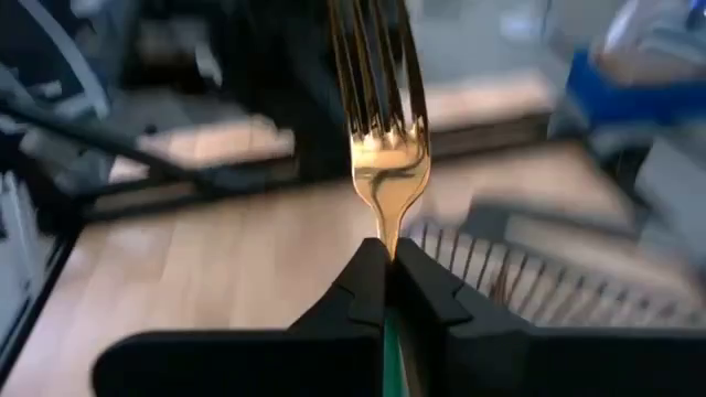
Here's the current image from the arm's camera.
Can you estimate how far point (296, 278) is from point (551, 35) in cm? about 273.9 centimetres
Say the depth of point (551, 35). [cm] about 242.9 centimetres
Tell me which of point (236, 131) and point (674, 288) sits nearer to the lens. point (674, 288)
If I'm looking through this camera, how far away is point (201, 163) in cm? about 56.3 centimetres
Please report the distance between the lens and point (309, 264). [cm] about 42.7 centimetres
